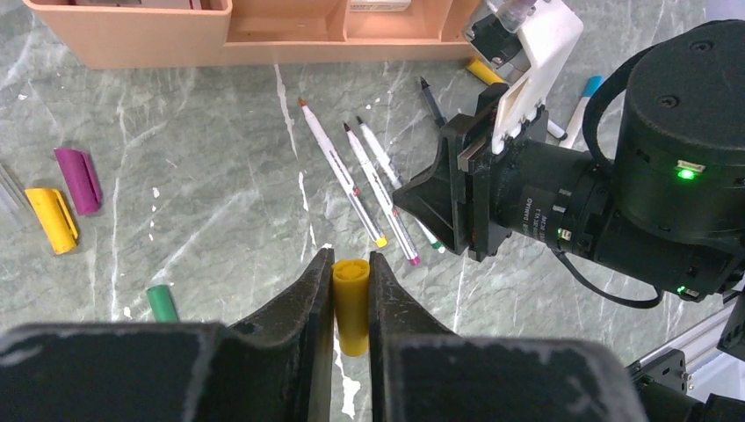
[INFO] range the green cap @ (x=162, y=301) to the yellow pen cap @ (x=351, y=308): 19.5 cm.
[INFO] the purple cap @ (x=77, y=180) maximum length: 4.1 cm.
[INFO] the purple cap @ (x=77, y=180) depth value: 23.1 cm.
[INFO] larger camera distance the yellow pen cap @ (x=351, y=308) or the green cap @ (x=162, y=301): The green cap.
